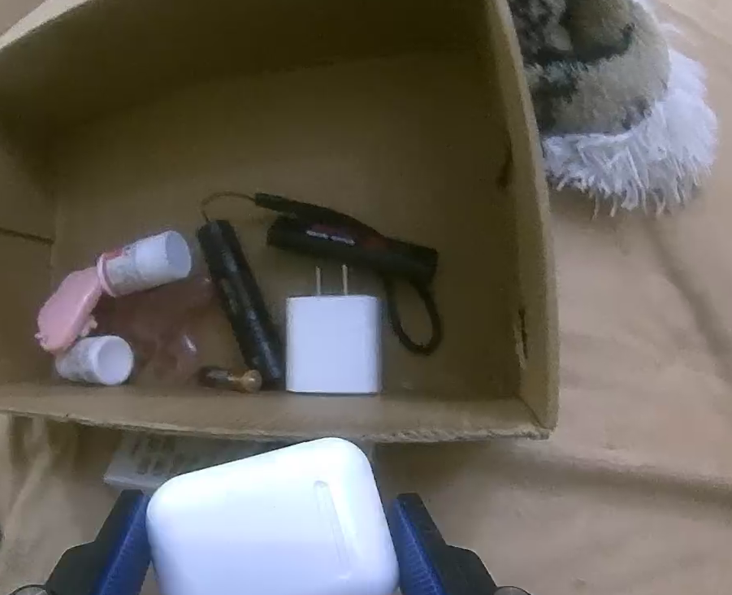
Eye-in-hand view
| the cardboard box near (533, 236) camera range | 14 cm |
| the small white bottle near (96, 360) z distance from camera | 23 cm |
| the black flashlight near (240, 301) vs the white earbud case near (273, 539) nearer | the white earbud case |
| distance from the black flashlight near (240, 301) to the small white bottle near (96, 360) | 8 cm |
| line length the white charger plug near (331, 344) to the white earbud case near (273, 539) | 12 cm |
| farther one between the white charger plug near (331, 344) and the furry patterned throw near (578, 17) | the furry patterned throw |
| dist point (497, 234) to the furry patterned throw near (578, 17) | 17 cm |
